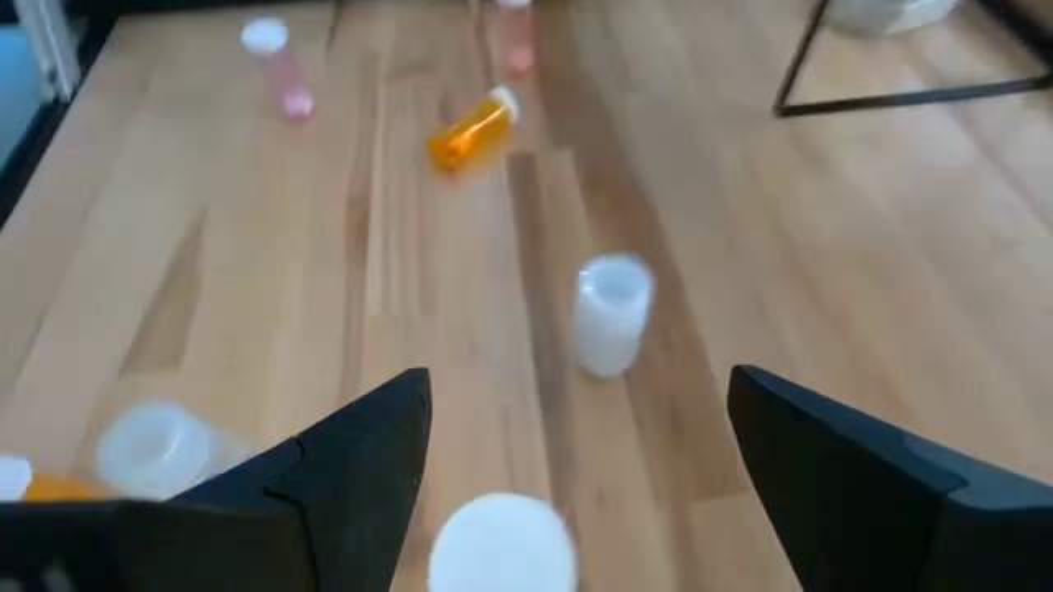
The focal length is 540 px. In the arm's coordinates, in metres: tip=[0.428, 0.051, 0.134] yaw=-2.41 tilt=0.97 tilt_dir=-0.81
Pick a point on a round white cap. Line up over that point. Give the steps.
Round white cap: at (502, 551)
Spot straight below the gripper: (574, 531)
Error right in the image ≈ -0.023 m
Error up in the image ≈ -0.018 m
Image right, in the arm's axes = (cos(yaw), sin(yaw)) = (cos(-2.41), sin(-2.41)) = (-0.744, -0.668)
Image up, in the arm's axes = (-sin(yaw), cos(yaw)) = (0.668, -0.744)
Move = error right × image right + error up × image up = -0.023 × (-0.744, -0.668) + (-0.018) × (0.668, -0.744) = (0.005, 0.029) m
Target = tip + move = (0.428, 0.051) + (0.005, 0.029) = (0.433, 0.080) m
Distance to move = √(0.005² + 0.029²) = 0.029 m
Already lined up (within 0.02 m)? 0.029 ≥ 0.02, so no
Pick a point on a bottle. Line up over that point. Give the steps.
Bottle: at (477, 132)
Spot straight below the gripper: (574, 531)
Error right in the image ≈ -0.054 m
Error up in the image ≈ 0.236 m
Image right, in the arm's axes = (cos(yaw), sin(yaw)) = (cos(-2.41), sin(-2.41)) = (-0.744, -0.668)
Image up, in the arm's axes = (-sin(yaw), cos(yaw)) = (0.668, -0.744)
Move = error right × image right + error up × image up = -0.054 × (-0.744, -0.668) + 0.236 × (0.668, -0.744) = (0.198, -0.140) m
Target = tip + move = (0.428, 0.051) + (0.198, -0.140) = (0.626, -0.089) m
Distance to move = √(0.198² + (-0.140)²) = 0.242 m
Already lined up (within 0.02 m)? 0.242 ≥ 0.02, so no
